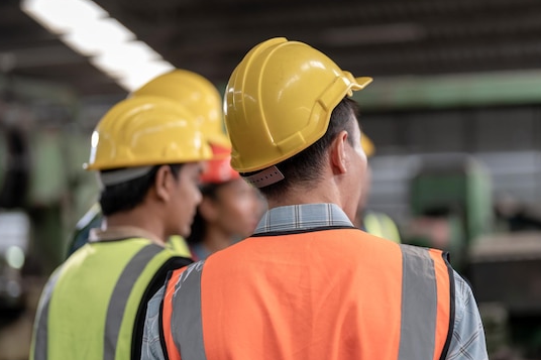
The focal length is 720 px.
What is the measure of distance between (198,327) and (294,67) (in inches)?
20.4

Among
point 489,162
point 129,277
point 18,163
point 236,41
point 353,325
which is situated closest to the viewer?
point 353,325

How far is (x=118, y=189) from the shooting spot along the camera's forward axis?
206cm

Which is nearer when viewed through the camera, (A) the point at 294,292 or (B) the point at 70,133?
(A) the point at 294,292

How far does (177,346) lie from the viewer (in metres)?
1.27

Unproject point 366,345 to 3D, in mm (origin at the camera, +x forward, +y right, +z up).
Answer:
(1175, 157, -270)

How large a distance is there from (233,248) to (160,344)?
8.3 inches

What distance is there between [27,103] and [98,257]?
4.63 m

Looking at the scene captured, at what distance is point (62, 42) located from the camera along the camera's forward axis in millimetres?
8832

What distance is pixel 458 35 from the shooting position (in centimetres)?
924

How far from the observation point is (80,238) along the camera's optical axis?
2.46 metres

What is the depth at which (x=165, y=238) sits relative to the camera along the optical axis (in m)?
2.09

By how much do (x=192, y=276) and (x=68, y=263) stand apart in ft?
2.49

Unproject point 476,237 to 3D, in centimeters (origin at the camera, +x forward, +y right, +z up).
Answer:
(770, 221, -62)

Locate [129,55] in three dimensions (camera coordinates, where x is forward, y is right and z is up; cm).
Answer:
(772, -149, 132)

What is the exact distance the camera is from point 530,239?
18.4 ft

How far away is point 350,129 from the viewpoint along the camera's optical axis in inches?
54.4

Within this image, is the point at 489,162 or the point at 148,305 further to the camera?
the point at 489,162

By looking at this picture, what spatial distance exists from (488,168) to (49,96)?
13800 mm

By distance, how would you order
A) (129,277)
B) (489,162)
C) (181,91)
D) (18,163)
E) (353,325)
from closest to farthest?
(353,325) → (129,277) → (181,91) → (18,163) → (489,162)

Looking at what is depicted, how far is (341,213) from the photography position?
1315 millimetres

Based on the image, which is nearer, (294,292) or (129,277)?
(294,292)

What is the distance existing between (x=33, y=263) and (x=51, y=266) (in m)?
0.21
